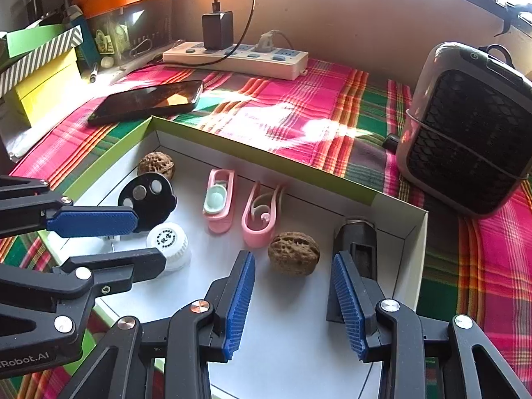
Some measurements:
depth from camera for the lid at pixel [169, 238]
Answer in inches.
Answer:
About 5.6in.
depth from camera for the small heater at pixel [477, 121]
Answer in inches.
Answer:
About 5.5in.
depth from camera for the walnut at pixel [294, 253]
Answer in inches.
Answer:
About 5.4in.
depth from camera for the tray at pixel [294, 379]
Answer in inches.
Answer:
About 4.4in.
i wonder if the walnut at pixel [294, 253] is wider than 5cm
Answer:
no
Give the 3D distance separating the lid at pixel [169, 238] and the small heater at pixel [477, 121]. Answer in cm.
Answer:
Close to 22.2cm.
